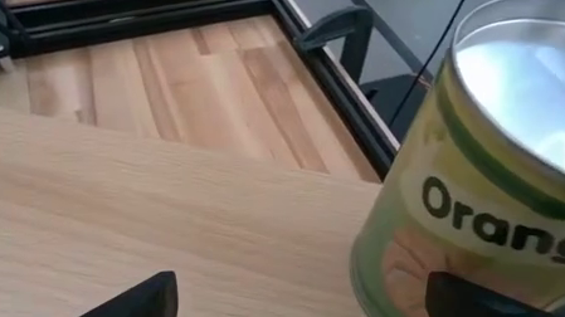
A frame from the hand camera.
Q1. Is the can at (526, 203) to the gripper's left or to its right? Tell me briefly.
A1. It's right for the can at (526, 203).

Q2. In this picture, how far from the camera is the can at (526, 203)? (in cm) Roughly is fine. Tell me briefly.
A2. The can at (526, 203) sits about 9 cm away.

